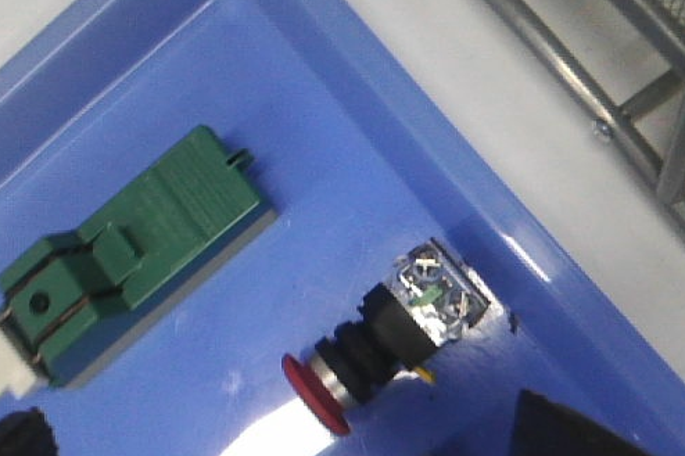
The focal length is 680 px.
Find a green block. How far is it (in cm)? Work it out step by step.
Position in the image: (89, 287)
Opposite edges: (100, 208), (172, 298)
Span in pixels = √((172 − 100)² + (298 − 208)²) = 115 px
Real span ≈ 4.7 cm
Distance from the camera = focal length × real span / span in pixels = 680 × 4.7 / 115 = 27.8 cm
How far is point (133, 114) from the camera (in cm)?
31.3
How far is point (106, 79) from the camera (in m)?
0.312
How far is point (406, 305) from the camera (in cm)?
25.4
